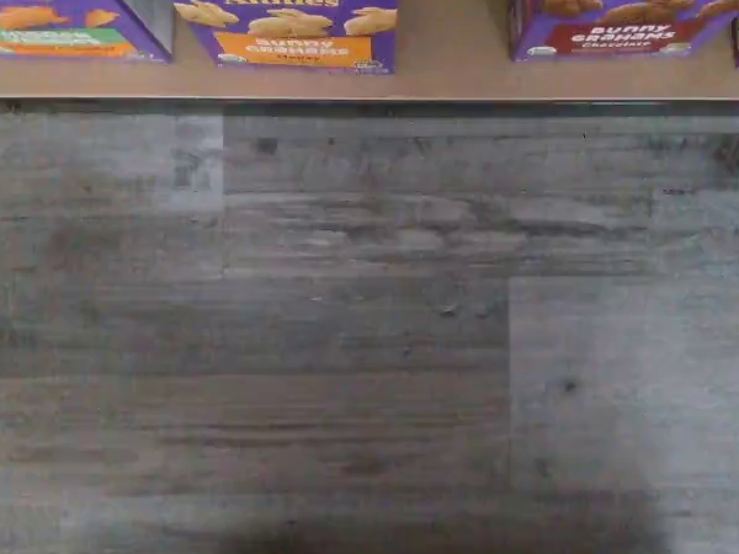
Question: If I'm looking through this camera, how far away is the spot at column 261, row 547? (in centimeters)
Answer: 63.8 centimeters

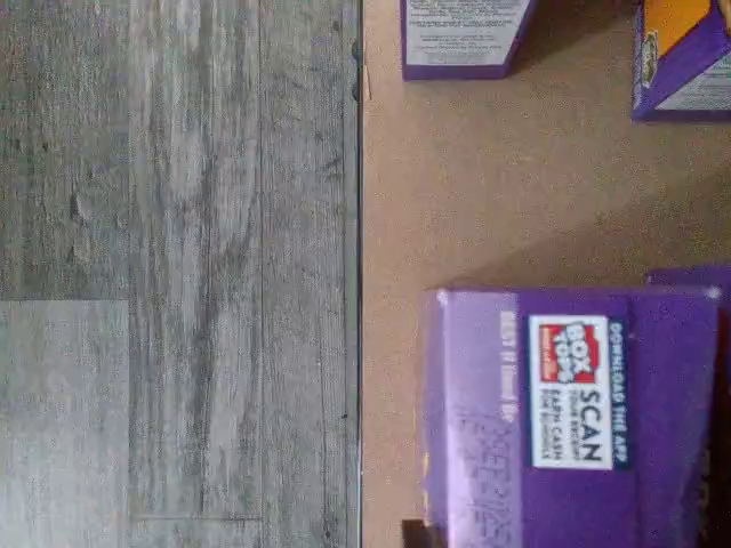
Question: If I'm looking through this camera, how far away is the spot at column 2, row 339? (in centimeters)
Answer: 39.7 centimeters

